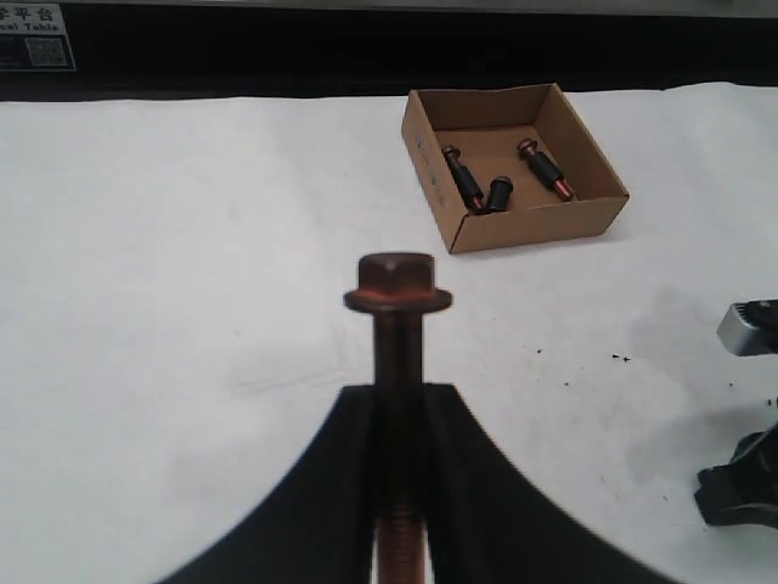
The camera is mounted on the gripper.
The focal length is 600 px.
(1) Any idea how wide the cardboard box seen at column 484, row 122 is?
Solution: 15.9cm
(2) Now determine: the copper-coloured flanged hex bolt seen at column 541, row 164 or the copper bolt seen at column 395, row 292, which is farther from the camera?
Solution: The copper-coloured flanged hex bolt
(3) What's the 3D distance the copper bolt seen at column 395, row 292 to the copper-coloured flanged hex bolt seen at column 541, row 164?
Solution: 48.0cm
